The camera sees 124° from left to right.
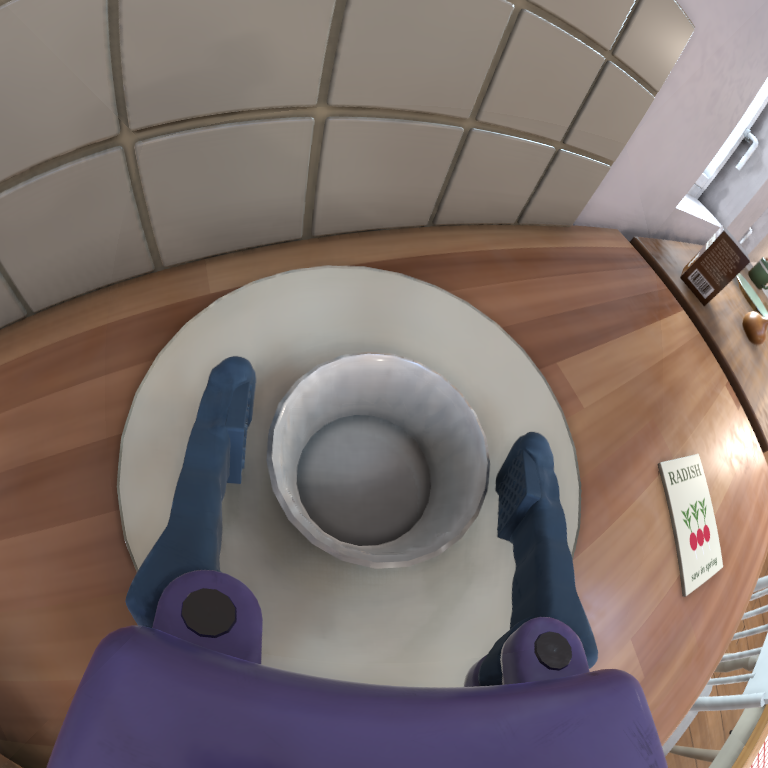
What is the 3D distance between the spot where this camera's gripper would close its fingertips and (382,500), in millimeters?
43

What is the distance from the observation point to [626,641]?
5.68 inches

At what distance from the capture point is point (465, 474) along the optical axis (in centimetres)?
13.9

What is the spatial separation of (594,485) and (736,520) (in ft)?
0.75

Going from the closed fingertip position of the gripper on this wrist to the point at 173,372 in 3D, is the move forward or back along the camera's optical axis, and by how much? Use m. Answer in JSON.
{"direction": "forward", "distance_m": 0.020}

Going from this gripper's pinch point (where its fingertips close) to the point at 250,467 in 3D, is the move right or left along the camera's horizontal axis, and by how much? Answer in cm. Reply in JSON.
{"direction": "left", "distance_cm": 6.2}

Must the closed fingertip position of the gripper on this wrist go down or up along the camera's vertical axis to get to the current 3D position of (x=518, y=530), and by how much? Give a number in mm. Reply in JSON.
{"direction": "down", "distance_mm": 31}

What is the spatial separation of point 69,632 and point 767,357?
3.270ft

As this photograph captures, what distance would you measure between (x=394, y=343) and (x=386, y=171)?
12.1 centimetres

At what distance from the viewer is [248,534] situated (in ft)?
0.46

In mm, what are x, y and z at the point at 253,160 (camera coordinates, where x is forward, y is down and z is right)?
(165, -127, -74)

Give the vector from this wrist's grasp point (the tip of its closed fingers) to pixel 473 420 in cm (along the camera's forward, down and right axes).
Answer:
(0.4, -0.2, 3.5)

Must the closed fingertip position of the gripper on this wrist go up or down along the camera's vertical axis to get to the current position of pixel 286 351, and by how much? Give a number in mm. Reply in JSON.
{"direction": "up", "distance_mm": 34}

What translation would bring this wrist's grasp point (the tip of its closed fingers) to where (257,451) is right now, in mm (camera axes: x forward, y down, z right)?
(24, 15, -60)

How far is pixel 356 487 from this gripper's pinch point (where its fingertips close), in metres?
0.04

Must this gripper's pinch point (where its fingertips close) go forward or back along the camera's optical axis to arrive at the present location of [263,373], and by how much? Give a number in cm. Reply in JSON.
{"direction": "forward", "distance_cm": 4.3}

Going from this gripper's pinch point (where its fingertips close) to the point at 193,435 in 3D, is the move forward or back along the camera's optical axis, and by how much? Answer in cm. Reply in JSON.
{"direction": "back", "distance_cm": 5.1}

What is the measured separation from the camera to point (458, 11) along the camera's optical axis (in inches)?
4.54

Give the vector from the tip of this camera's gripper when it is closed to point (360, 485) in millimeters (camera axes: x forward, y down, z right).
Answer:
(23, 30, -11)

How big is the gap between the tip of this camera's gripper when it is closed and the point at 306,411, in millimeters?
34
